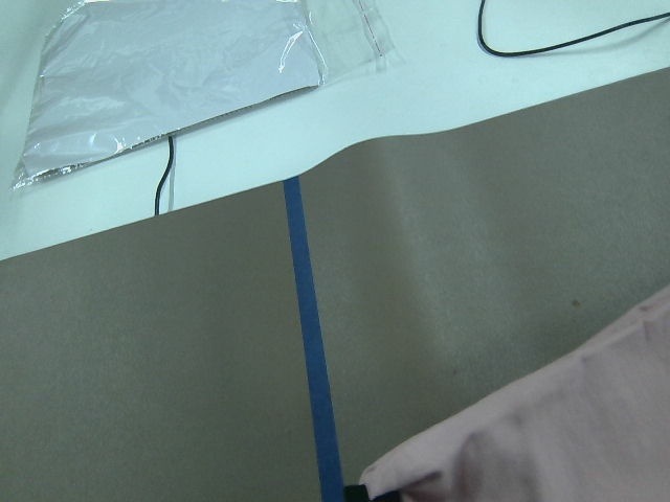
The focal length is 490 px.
<question>How far away from the viewer does pixel column 573, row 445 sit (centimeters)? Reply in plain English.</question>
<answer>The distance from the camera to pixel column 573, row 445 comes out to 18.2 centimeters.</answer>
<question>Let me know the depth of pixel column 327, row 118. Measure in centimeters. Reply in plain English.</question>
<answer>Pixel column 327, row 118 appears at a camera distance of 46.0 centimeters.</answer>
<question>Give the depth of pixel column 53, row 429 relative to the camera. Measure in centimeters. Reply in plain English.</question>
<answer>In this image, the depth of pixel column 53, row 429 is roughly 25.0 centimeters.</answer>
<question>How far from the camera would you say pixel column 380, row 243 is (centimeters)? Reply in plain English.</question>
<answer>In camera coordinates, pixel column 380, row 243 has a depth of 25.5 centimeters.</answer>
